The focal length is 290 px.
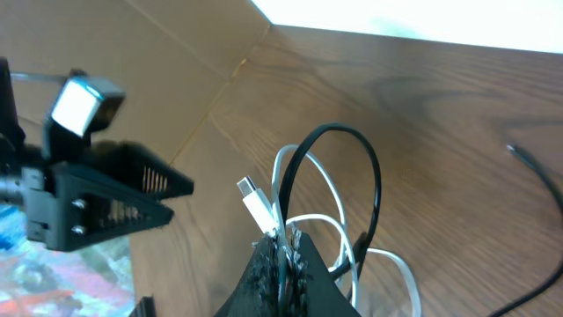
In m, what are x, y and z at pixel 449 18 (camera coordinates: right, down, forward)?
(0.233, -0.188, 0.385)

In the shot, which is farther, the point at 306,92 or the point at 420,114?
the point at 306,92

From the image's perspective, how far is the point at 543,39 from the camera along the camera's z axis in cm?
32.1

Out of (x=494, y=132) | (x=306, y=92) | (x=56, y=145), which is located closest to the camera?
(x=56, y=145)

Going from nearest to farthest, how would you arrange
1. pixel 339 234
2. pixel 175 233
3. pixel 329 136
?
pixel 339 234
pixel 329 136
pixel 175 233

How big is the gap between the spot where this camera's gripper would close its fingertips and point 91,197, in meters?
0.178

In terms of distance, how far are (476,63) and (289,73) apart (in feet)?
1.288

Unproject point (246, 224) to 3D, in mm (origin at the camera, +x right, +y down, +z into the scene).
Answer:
(-61, 129, 544)

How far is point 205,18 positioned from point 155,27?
13.6cm

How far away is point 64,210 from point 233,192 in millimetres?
427

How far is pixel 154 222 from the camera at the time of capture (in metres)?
0.215

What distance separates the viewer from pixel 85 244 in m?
0.210

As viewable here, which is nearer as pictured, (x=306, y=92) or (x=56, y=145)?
(x=56, y=145)

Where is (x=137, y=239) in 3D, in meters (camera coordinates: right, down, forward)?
(-0.416, 0.244, 0.836)

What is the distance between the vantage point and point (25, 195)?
0.653 feet

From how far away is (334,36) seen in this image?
62.9cm

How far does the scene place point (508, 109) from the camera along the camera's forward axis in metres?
0.329

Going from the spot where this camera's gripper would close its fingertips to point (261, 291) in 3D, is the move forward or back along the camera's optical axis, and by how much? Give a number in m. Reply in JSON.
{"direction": "back", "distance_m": 0.029}

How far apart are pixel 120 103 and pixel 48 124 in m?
0.057

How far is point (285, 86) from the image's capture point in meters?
0.669

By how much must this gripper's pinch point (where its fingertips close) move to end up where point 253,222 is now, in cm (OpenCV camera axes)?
(-4.7, 8.7, 43.9)

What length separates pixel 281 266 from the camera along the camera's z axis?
0.078 metres

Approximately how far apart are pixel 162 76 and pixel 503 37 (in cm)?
76.0

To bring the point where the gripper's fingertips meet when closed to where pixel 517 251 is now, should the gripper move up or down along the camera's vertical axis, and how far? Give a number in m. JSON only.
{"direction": "down", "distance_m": 0.055}

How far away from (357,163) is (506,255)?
21.1 centimetres

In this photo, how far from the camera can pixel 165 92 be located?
824 millimetres

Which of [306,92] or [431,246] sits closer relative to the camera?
[431,246]
